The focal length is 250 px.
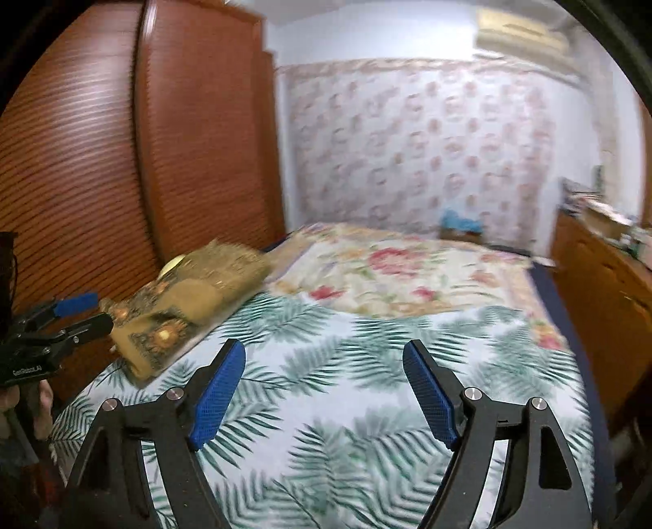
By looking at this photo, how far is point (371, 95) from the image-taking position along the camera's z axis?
158.1 cm

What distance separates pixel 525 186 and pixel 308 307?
1.977 m

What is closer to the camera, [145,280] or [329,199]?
[145,280]

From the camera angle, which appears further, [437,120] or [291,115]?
[291,115]

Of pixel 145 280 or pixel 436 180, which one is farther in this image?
pixel 436 180

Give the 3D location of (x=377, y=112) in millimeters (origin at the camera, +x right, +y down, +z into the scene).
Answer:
(421, -1290, 1635)

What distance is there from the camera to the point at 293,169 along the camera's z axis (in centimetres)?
215.9

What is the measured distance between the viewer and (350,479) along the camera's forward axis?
165 mm

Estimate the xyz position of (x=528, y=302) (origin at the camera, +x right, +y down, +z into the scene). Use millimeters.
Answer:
(812, 103, 753)

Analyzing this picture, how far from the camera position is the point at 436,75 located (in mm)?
1291

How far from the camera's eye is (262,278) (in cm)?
43.8

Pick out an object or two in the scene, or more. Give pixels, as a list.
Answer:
- yellow garment (173,265)

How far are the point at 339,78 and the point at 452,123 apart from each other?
973mm

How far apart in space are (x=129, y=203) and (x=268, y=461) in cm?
87.7

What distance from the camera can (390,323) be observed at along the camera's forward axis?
344mm

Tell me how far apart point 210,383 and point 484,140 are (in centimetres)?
208.8

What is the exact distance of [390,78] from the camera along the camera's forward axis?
1.448m

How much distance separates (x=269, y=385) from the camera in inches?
10.39
